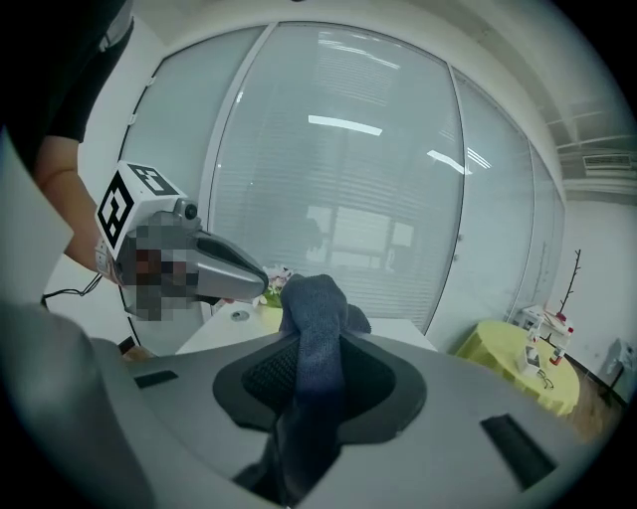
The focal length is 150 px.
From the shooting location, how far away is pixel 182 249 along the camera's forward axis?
0.354 ft

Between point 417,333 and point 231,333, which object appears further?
point 417,333

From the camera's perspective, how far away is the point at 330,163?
0.499m

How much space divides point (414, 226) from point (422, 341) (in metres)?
0.463

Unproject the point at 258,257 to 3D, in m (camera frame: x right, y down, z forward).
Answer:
(-0.244, 0.007, 0.556)

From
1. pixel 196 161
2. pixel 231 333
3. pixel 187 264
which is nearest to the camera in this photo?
pixel 187 264

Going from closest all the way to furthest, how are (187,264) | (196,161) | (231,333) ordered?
1. (187,264)
2. (231,333)
3. (196,161)

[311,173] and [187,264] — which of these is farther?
[311,173]

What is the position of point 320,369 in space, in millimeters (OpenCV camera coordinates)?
(0, 65, 74)

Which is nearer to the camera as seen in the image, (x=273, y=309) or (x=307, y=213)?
(x=273, y=309)

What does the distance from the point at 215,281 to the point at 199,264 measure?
20 mm

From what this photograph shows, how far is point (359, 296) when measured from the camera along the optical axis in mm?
615

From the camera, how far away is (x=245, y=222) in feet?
1.724

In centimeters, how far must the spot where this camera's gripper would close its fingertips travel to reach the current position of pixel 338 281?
49.7

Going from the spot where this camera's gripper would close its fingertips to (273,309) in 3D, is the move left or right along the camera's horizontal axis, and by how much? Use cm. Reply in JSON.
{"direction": "left", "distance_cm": 14.8}

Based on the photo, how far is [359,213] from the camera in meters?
0.543

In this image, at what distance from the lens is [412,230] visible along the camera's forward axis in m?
0.563

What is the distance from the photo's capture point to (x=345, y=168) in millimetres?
505

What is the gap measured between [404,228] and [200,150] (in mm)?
910

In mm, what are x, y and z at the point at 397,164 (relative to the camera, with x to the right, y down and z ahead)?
(304, -366, 506)

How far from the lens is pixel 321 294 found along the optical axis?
0.335 ft

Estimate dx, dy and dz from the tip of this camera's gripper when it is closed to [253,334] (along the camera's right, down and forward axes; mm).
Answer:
(-201, 188, 301)

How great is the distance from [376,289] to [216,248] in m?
0.603

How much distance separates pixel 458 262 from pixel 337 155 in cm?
72.5

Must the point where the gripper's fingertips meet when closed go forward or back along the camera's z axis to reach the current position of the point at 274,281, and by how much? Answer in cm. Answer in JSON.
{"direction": "forward", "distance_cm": 36.0}

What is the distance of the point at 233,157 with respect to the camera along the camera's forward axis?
0.468 meters

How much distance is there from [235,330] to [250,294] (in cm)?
38.2
